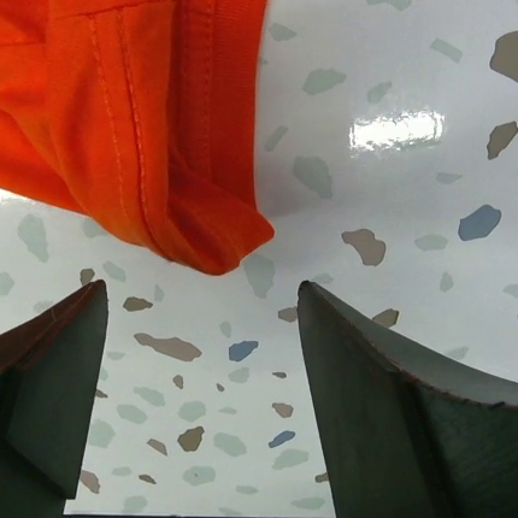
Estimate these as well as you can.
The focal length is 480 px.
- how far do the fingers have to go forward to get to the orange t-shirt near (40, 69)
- 52 millimetres.
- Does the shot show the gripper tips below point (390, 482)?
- No.
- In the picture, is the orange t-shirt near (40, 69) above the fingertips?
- Yes.
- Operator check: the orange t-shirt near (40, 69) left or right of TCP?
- Left.
